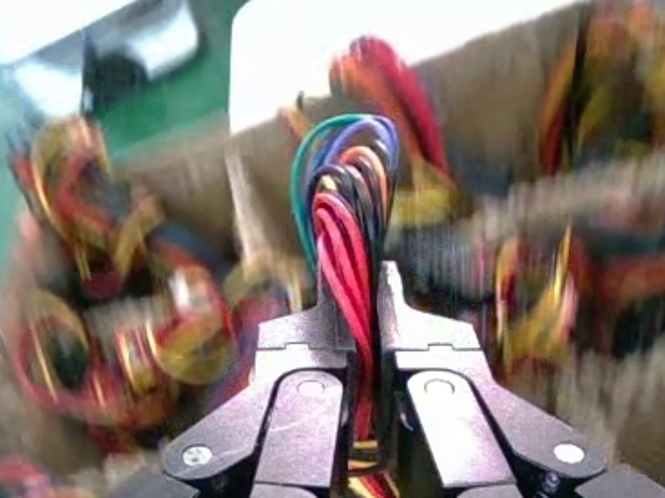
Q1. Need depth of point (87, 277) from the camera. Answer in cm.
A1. Approximately 34.4 cm.

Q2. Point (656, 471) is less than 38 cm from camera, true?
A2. Yes.

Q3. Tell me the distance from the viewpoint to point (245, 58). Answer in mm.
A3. Approximately 923 mm.

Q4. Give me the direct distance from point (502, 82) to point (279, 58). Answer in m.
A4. Approximately 0.582 m.

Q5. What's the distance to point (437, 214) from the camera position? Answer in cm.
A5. Approximately 31.4 cm.

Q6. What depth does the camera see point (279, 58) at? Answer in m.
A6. Approximately 0.895 m.

